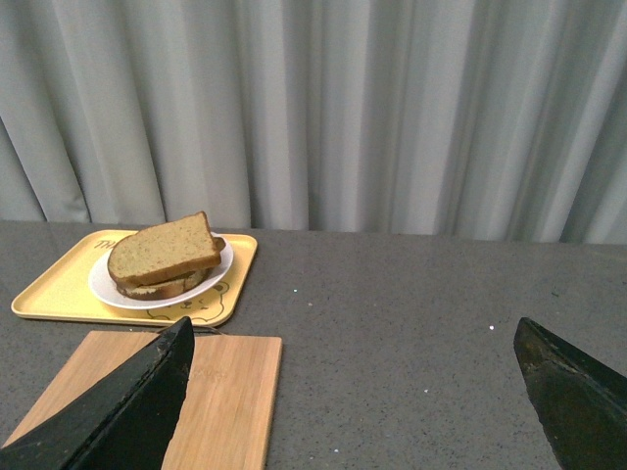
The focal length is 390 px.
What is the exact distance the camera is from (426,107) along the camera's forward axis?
2.046ft

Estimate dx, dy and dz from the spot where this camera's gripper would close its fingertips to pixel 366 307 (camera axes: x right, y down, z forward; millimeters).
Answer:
(64, 71, 437)

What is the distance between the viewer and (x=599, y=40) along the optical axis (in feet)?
1.836

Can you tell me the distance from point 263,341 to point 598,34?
635 millimetres

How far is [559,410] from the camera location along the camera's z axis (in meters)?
0.083

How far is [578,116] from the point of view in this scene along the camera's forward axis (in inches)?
23.85

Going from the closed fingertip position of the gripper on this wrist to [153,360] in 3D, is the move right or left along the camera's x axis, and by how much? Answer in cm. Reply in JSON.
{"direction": "left", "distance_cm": 4.1}

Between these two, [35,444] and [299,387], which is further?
[299,387]

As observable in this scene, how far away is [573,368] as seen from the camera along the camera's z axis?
0.079 metres

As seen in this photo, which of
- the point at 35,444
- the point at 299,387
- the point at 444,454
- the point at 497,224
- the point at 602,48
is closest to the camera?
the point at 35,444

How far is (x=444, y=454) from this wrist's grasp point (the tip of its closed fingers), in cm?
33.2

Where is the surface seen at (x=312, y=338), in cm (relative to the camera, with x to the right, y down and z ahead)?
(-0.3, 12.3, 48.8)

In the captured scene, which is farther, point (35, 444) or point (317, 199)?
point (317, 199)

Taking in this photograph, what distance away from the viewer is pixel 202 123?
0.628m

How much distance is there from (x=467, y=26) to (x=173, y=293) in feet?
1.804

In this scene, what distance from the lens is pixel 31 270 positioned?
624 mm

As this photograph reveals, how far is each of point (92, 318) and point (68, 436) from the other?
524 mm

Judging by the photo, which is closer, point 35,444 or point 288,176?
point 35,444

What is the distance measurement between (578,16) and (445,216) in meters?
0.350

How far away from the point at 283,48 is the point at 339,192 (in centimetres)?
26.0

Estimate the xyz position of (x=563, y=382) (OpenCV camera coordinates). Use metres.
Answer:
(0.053, 0.030, 0.082)

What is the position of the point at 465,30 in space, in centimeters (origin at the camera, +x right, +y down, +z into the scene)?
(21.5, -29.7, 54.9)

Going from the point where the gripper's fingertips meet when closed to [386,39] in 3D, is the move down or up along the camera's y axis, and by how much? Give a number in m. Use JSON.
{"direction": "up", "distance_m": 0.327}

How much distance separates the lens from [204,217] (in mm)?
551

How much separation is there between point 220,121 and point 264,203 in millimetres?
169

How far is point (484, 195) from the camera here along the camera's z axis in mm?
698

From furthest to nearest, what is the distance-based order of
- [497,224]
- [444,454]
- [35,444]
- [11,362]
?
[497,224]
[11,362]
[444,454]
[35,444]
